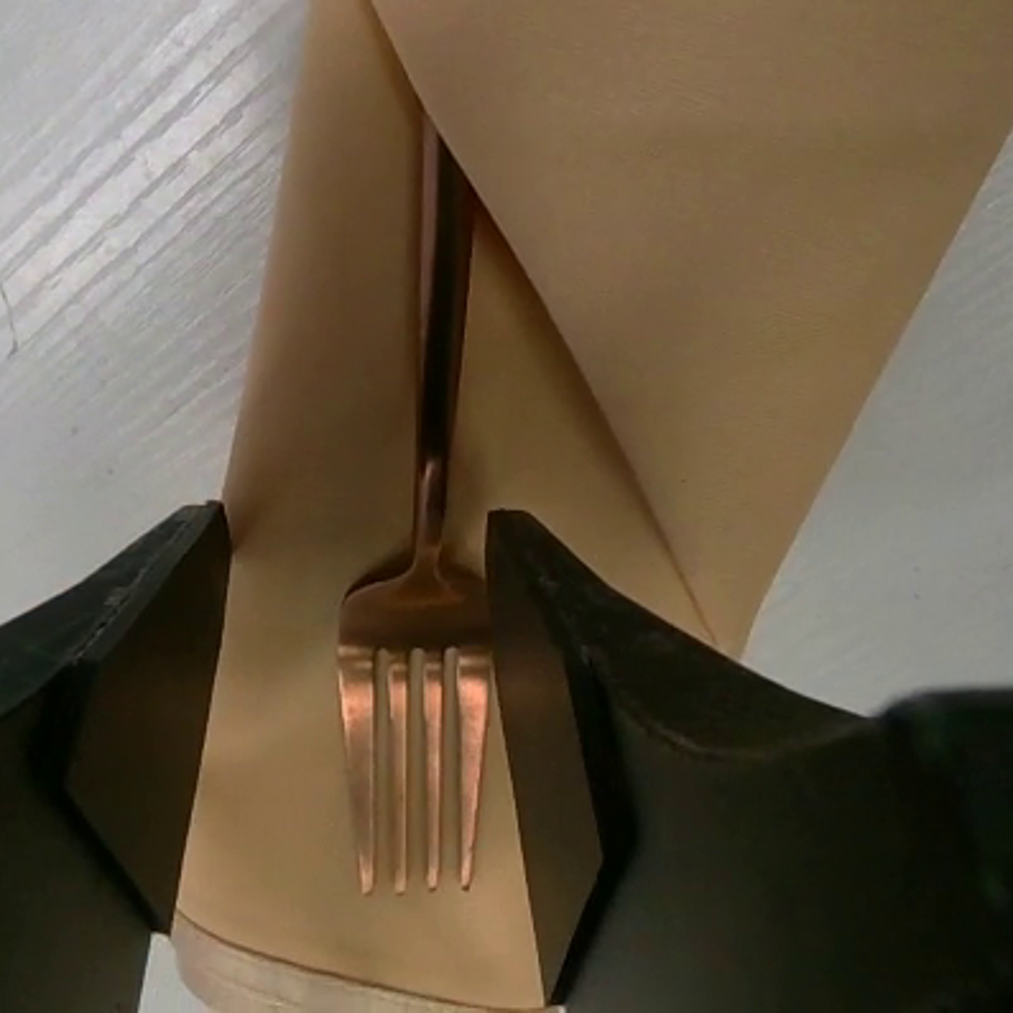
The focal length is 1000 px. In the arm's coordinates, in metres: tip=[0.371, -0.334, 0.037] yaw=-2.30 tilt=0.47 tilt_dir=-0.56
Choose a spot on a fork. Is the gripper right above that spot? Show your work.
Fork: at (417, 636)
Where the gripper would land: (356, 508)
Error right in the picture ≈ 0.010 m
Error up in the picture ≈ -0.023 m
Picture right, in the arm's axes = (cos(yaw), sin(yaw)) = (cos(-2.30), sin(-2.30)) = (-0.666, -0.746)
Picture up, in the arm's axes = (-sin(yaw), cos(yaw)) = (0.746, -0.666)
Move = error right · picture right + error up · picture up = 0.010 · (-0.666, -0.746) + (-0.023) · (0.746, -0.666) = (-0.024, 0.008) m
Goal = tip + move = (0.371, -0.334) + (-0.024, 0.008) = (0.347, -0.326) m
Distance to move = √((-0.024)² + 0.008²) = 0.025 m
Lined up (within 0.02 m)? 0.025 ≥ 0.02, so no
